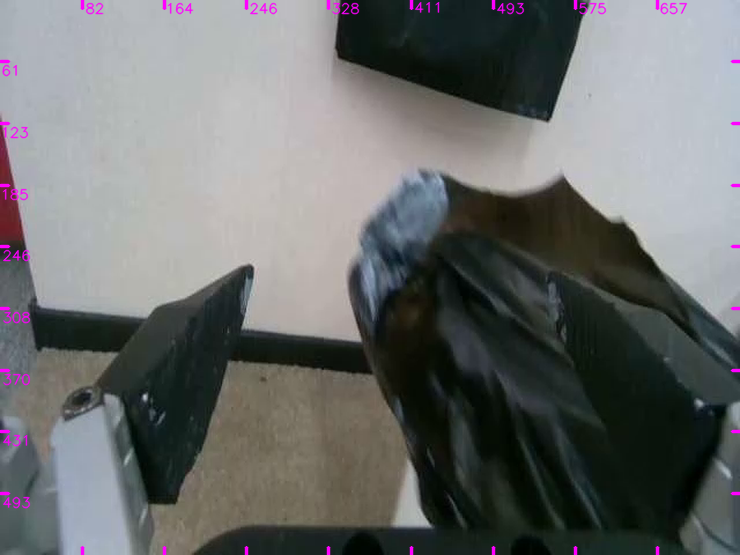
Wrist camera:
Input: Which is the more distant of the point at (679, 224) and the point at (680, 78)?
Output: the point at (679, 224)
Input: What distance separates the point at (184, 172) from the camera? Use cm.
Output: 51.7 cm
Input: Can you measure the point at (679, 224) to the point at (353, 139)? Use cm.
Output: 60.6 cm
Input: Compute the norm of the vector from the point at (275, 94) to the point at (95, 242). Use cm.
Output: 31.0 cm
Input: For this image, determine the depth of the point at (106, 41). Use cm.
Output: 44.2 cm
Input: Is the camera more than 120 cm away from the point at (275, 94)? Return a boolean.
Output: false
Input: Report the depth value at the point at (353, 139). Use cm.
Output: 53.4 cm
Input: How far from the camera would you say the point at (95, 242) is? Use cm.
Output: 53.7 cm
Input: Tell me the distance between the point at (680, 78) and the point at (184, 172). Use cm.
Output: 73.8 cm
